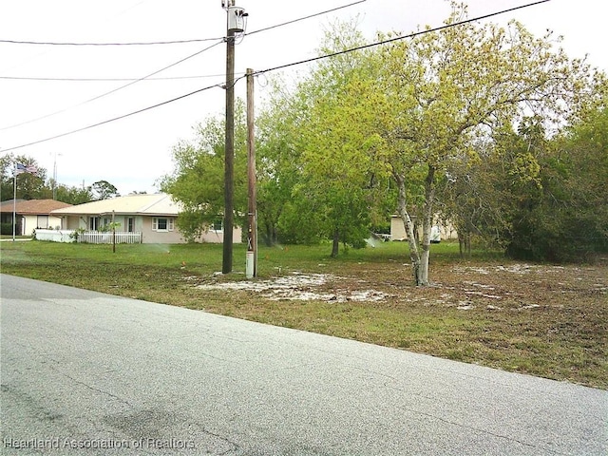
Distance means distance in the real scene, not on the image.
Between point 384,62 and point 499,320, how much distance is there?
28.0 ft

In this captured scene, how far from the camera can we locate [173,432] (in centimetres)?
438

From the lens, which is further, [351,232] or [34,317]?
[351,232]

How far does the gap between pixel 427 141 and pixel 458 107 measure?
3.70 ft

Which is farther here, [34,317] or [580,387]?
[34,317]

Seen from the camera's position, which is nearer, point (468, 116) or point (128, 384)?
point (128, 384)

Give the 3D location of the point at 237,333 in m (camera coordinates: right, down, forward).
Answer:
(-1.01, 1.61, 8.56)

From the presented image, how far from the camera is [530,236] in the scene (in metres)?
27.2

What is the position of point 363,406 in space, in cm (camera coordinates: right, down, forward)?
(53, 160, 507)

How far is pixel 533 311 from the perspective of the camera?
11406 millimetres

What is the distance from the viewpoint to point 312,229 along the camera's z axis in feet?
89.5

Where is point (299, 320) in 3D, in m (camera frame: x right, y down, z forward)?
(-0.08, 1.66, 10.14)

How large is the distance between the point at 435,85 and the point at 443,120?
1102 millimetres

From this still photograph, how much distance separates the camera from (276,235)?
40875 millimetres

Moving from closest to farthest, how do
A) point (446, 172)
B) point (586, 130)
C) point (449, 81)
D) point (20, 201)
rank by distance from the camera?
1. point (449, 81)
2. point (446, 172)
3. point (586, 130)
4. point (20, 201)

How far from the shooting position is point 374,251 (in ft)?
119

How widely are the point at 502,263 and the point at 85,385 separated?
2348 cm

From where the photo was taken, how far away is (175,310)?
36.5 ft

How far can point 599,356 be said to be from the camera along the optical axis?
732 centimetres

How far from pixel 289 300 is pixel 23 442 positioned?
8958mm

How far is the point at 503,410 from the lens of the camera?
5004 millimetres

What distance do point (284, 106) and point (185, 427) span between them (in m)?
25.2

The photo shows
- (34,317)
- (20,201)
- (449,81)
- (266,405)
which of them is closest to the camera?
(266,405)
